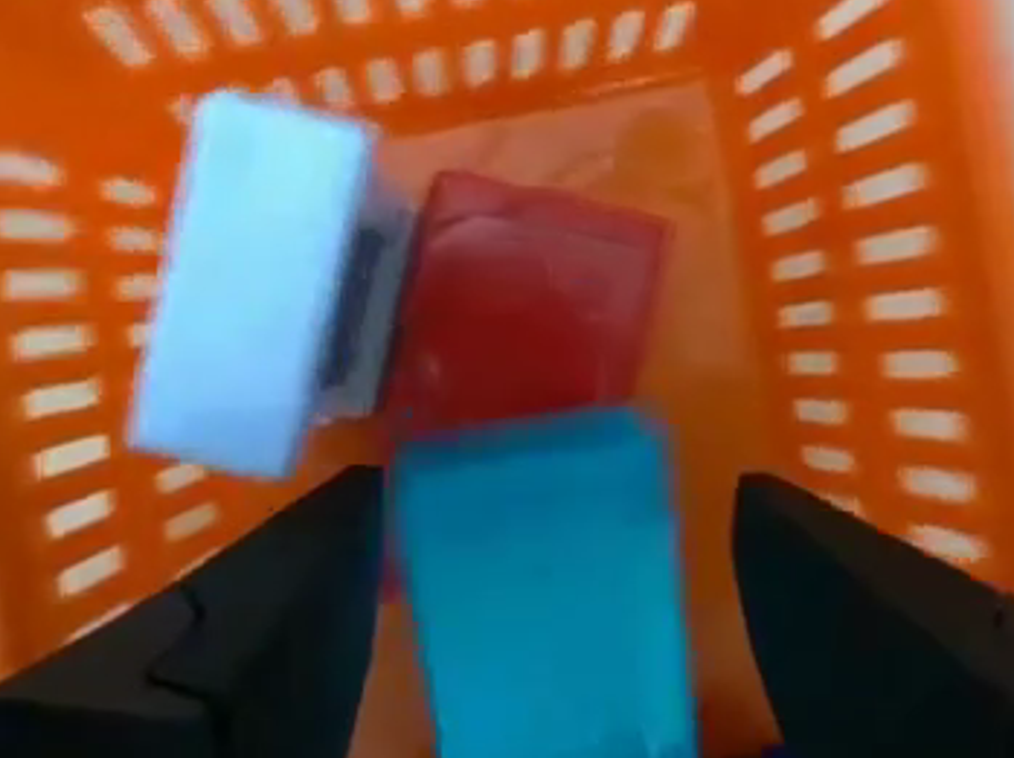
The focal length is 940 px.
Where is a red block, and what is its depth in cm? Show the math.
Position in the image: (527, 309)
Edges: (404, 298), (646, 346)
Span in the image = sqrt((646 - 404)^2 + (346 - 298)^2) = 247 px
Actual span: about 3.2 cm
Distance = focal length * actual span / span in the image = 940 * 3.2 / 247 = 12.2 cm
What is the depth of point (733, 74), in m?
0.142
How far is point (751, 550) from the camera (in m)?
0.099
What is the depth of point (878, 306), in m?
0.116
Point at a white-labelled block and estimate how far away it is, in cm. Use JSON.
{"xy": [257, 280], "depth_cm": 8.7}
